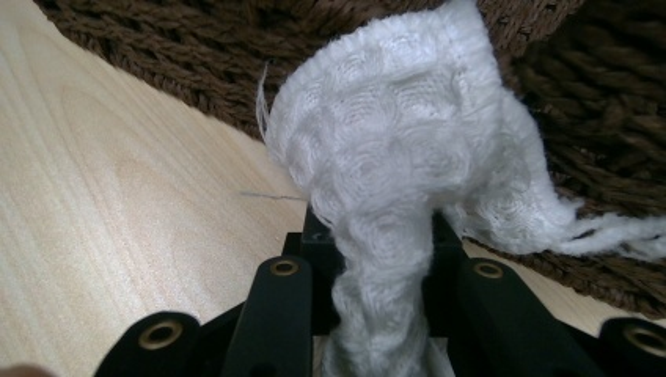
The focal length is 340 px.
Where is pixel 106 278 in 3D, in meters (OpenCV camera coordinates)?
(-0.074, 0.030, 0.110)

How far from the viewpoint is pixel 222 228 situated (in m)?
0.120

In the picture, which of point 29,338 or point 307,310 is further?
point 29,338

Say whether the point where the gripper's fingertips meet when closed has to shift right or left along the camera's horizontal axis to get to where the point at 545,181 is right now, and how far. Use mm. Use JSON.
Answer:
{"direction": "right", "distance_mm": 33}

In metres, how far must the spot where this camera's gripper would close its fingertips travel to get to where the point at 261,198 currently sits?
0.038

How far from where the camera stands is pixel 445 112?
60 millimetres

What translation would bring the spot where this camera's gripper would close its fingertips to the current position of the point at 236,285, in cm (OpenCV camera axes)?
(-4.1, 2.6, 0.1)

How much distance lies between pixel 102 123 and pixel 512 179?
0.469ft

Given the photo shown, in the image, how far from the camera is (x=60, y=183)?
121mm

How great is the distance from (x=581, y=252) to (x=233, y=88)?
0.350 ft

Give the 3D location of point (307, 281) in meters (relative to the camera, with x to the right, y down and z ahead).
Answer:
(-0.005, 0.018, 0.066)

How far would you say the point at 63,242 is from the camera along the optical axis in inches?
4.48

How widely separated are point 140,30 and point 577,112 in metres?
0.125

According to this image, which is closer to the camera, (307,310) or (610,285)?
(307,310)

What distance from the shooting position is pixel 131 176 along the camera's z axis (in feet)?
0.409

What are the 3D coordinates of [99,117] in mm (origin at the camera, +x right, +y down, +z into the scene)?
(-91, -28, 133)

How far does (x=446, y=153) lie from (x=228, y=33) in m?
0.067

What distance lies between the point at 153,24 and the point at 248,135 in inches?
1.89

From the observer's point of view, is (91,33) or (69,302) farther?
(91,33)

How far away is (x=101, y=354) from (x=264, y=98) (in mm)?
93

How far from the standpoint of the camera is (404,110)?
62 millimetres

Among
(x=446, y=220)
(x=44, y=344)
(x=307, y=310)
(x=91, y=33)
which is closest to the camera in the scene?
(x=307, y=310)

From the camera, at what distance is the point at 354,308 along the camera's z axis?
7.1cm

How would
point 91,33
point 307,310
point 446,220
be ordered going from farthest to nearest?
point 91,33 → point 446,220 → point 307,310

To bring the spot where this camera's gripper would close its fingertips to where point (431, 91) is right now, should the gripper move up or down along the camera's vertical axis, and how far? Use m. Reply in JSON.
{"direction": "up", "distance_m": 0.023}

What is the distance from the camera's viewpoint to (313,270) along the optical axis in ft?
0.255

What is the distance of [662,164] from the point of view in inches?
2.63
